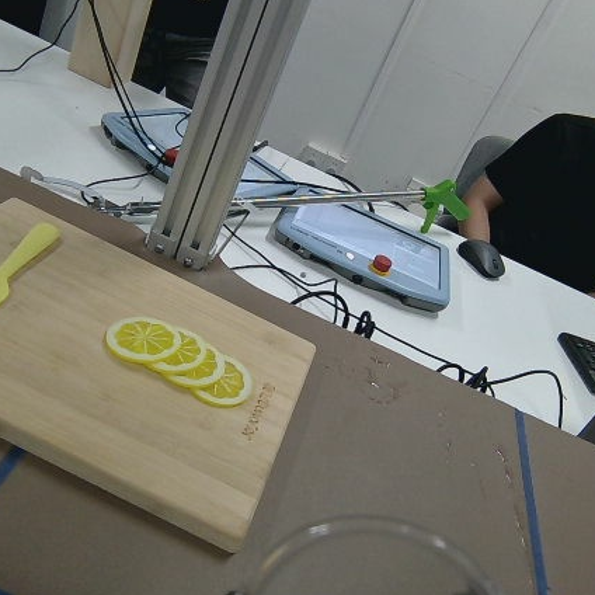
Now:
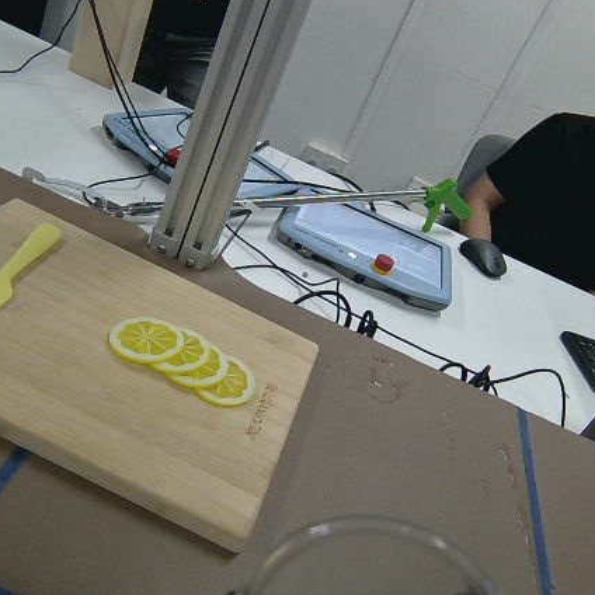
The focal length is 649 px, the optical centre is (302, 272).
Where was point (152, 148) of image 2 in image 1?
[150, 147]
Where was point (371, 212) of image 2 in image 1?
[369, 213]
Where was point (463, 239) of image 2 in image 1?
[462, 240]
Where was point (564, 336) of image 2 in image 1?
[562, 337]
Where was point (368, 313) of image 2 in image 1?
[366, 314]
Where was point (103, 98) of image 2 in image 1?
[101, 98]
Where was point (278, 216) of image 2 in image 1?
[276, 217]
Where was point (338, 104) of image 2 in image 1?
[338, 104]
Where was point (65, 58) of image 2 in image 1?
[63, 57]
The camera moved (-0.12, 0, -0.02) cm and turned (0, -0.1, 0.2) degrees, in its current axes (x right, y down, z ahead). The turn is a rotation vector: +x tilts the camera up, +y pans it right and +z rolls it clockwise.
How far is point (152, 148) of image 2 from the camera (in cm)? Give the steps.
Match in image 1: (150, 147)
Lens distortion: small
With the camera's turn undone = (150, 147) rotated by (0, 0.1, -0.2) degrees = (151, 148)
Parallax in x = 151 - 152 = -1 px, too small to triangulate
Estimated depth ≈ 104.5 cm
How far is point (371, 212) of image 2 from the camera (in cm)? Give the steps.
Match in image 1: (369, 213)
Lens distortion: small
With the camera's turn undone = (369, 213) rotated by (0, 0.1, -0.2) degrees = (370, 213)
Parallax in x = 370 - 371 = -1 px, too small to triangulate
Estimated depth ≈ 117.9 cm
